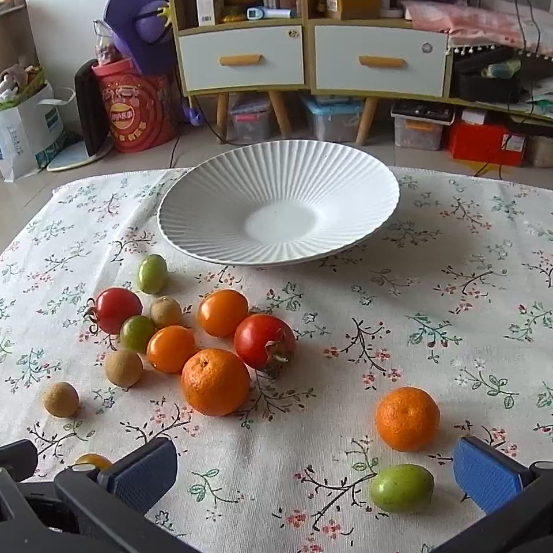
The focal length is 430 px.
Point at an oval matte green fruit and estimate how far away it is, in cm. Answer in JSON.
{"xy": [401, 488], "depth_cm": 20.9}
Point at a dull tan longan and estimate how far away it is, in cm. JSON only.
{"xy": [165, 311], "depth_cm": 29.6}
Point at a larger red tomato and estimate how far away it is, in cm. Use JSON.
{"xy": [264, 341], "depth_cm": 25.9}
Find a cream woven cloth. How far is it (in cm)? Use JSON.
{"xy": [521, 318], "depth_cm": 30.5}
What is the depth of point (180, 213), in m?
0.354
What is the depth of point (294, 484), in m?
0.231
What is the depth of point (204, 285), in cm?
34.3
